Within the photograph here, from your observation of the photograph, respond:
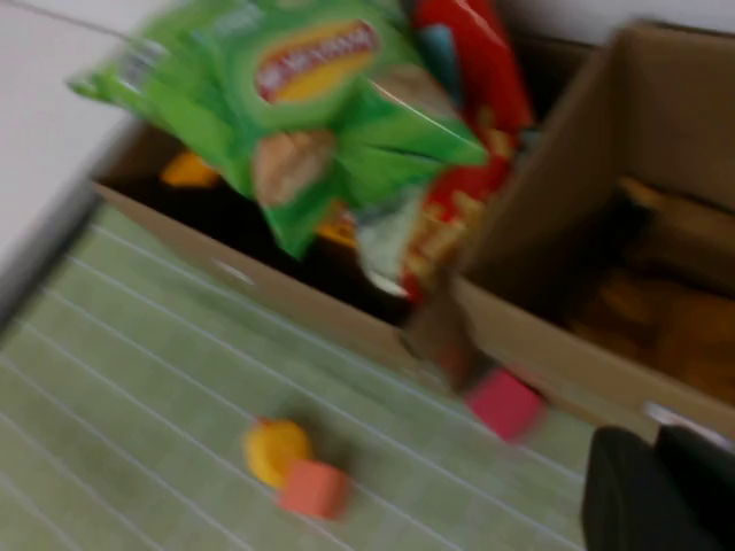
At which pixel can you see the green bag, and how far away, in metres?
(311,93), 0.382 metres

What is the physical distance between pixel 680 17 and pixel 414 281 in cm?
22.3

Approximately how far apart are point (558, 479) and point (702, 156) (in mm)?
228

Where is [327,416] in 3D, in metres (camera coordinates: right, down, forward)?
(-0.029, 0.099, 0.549)

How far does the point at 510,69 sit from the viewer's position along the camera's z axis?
1.311 ft

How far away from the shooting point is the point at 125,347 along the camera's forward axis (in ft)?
2.15

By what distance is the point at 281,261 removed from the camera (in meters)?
0.62

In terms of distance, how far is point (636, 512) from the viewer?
0.09 meters

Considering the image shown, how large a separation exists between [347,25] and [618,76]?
0.16m

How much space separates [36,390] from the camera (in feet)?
2.21

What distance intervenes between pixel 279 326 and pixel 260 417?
80 mm

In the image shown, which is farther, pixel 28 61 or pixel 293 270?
pixel 28 61

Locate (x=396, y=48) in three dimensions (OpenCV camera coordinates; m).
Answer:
(0.017, -0.133, 0.384)

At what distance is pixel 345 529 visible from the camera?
1.668 feet

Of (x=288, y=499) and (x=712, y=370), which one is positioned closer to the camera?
(x=712, y=370)

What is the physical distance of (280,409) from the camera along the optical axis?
56.8 cm

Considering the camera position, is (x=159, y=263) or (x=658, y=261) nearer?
(x=658, y=261)

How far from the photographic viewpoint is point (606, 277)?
490 mm
